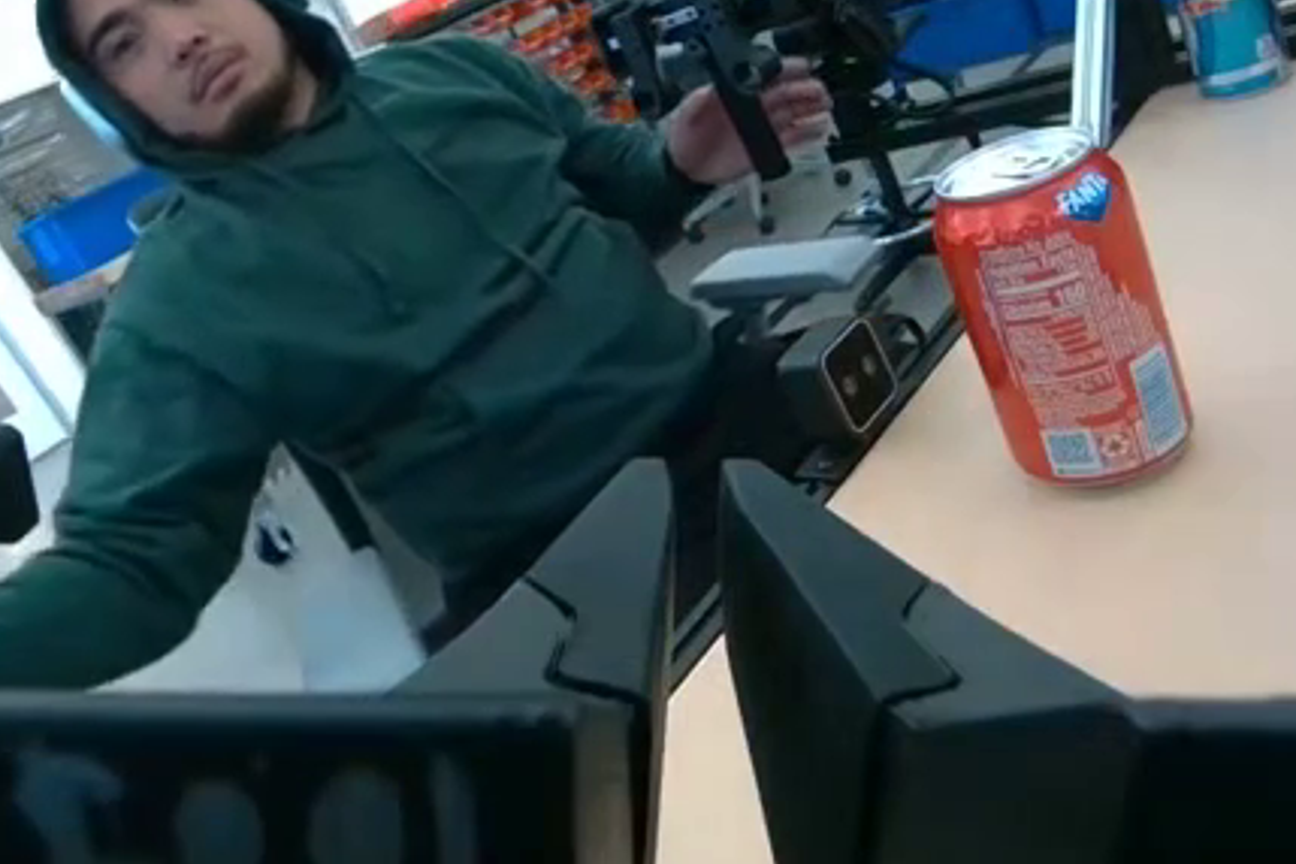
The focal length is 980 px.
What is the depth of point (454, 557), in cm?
67.0
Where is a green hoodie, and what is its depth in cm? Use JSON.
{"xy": [394, 309], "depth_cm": 63.7}
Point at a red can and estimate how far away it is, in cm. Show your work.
Location: (1037, 234)
Endpoints: (1011, 140), (1108, 480)
Size in the image = √((1108 − 1011)² + (480 − 140)²) = 354 px
Actual size ≈ 12.0 cm
Depth = focal length × actual size ÷ size in the image = 980 × 12.0 ÷ 354 = 33.2 cm
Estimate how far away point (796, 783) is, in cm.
8.1
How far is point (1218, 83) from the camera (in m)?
0.641
